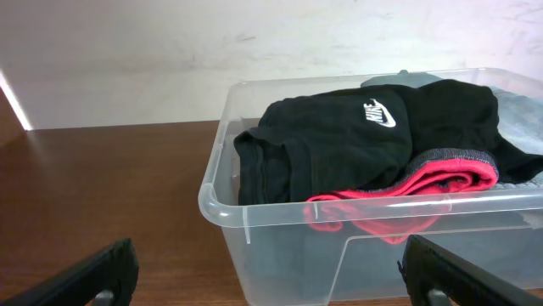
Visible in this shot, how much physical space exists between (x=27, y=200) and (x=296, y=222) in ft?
1.465

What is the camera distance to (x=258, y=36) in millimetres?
543

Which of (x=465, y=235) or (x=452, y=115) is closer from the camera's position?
(x=465, y=235)

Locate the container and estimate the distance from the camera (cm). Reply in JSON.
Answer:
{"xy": [254, 223], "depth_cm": 16.3}

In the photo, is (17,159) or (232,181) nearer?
(232,181)

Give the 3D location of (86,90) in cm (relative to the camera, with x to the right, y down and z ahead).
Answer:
(-40.3, -13.7, 59.2)

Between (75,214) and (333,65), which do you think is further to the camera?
(333,65)

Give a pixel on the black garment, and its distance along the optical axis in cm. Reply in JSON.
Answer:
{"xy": [356, 145], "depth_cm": 21.9}

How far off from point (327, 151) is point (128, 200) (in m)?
0.310

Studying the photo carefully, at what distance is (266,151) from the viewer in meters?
0.244

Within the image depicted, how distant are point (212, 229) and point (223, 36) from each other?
0.384m

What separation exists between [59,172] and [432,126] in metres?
0.553

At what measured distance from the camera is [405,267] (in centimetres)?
9.5

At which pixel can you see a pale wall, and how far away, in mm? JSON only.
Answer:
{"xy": [170, 42], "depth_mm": 547}

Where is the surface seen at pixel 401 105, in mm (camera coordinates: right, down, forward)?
(125, -46, 266)

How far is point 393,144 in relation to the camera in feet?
0.708

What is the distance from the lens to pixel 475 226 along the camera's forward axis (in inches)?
7.31

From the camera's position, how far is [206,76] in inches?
22.85

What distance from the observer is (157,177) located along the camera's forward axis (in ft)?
1.440

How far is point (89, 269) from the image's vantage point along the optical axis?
0.072 metres
